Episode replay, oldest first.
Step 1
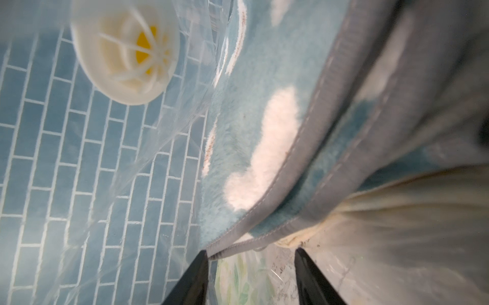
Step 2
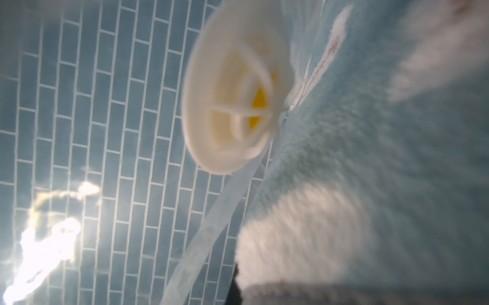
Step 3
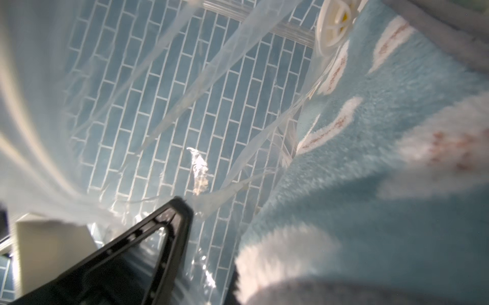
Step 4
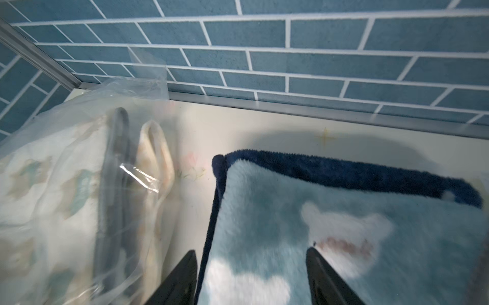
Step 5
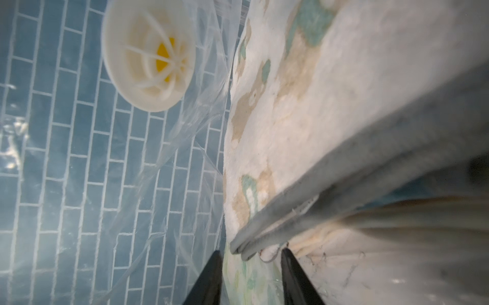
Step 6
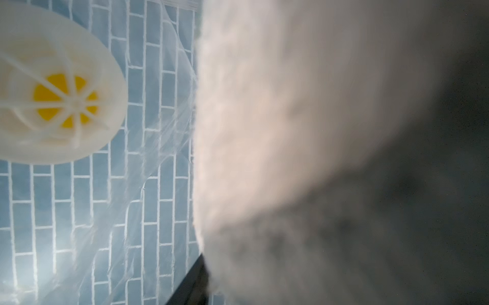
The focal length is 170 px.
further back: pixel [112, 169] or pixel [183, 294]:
pixel [112, 169]
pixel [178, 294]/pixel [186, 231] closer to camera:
pixel [178, 294]
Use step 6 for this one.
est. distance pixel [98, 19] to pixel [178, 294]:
0.65 m
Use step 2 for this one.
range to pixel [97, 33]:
0.43 m
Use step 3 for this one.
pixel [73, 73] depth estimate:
0.55 m
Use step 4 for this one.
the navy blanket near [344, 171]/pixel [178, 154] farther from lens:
pixel [178, 154]
